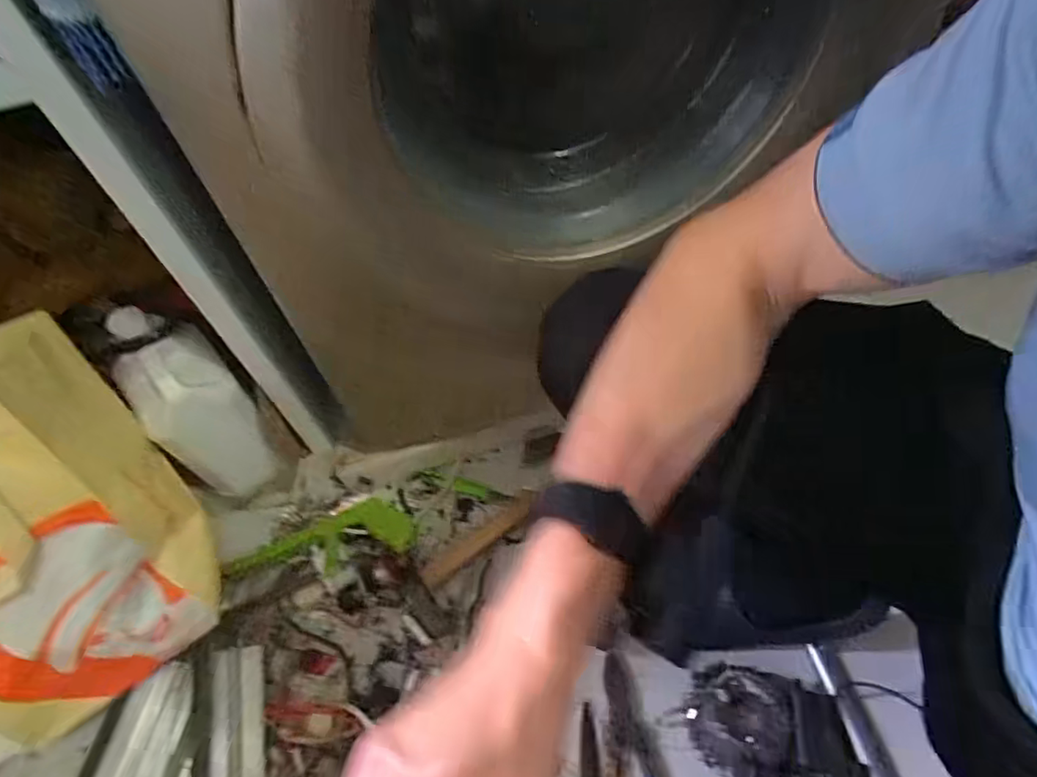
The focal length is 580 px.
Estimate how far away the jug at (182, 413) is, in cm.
70.0
